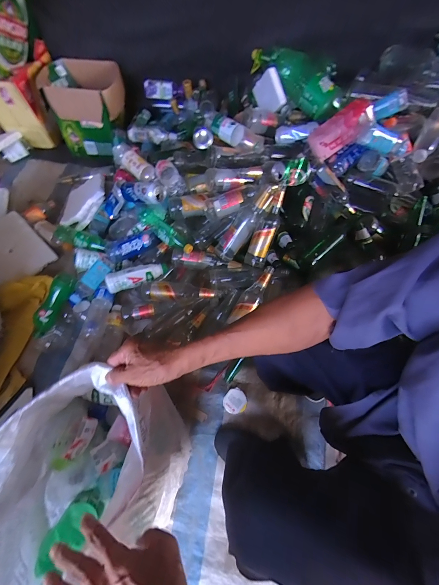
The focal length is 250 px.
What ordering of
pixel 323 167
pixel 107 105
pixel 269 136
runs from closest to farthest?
1. pixel 323 167
2. pixel 269 136
3. pixel 107 105

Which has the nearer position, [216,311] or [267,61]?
[216,311]

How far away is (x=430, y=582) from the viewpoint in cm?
27.6

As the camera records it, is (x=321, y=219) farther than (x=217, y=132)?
Yes

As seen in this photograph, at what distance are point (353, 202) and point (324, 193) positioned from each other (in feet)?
0.358

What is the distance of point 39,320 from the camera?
79.7 cm

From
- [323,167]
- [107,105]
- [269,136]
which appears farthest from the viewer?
[107,105]

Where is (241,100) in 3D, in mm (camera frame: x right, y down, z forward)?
(83, -719, 943)

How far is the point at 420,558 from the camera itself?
291 mm

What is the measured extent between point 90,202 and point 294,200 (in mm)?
786

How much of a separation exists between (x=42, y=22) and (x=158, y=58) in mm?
506

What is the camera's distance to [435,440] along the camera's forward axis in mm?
266

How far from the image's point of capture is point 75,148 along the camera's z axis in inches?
45.62

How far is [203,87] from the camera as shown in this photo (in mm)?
1078

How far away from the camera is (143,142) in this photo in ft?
3.594

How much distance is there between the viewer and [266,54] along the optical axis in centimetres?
94.6

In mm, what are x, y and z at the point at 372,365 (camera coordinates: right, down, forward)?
(222, 106, 365)

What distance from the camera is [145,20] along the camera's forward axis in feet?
3.122

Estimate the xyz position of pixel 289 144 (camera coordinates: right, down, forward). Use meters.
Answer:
(0.240, -0.506, 0.860)

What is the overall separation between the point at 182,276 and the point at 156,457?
0.560 meters

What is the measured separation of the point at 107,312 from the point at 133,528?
24.13 inches

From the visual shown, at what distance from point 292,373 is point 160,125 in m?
1.134

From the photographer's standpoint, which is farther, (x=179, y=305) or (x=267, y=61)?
(x=267, y=61)
